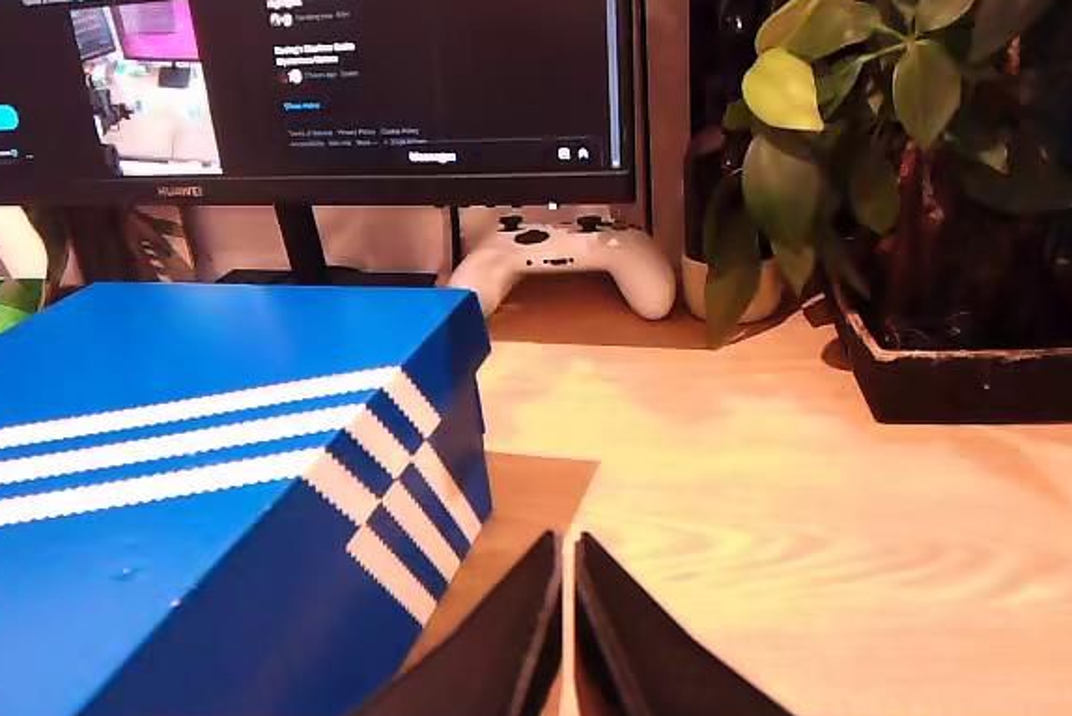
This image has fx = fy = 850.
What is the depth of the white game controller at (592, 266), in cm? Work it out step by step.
Real size ≈ 14.8 cm
Endpoints: (460, 263), (671, 268)
Size in pixels = sqrt((671 - 460)^2 + (268 - 263)^2) = 211 px
Distance from the camera = focal length * real size / size in pixels = 850 * 14.8 / 211 = 59.6 cm
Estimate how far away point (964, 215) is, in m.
0.47
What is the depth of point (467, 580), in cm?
36.7
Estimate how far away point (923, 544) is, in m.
0.36
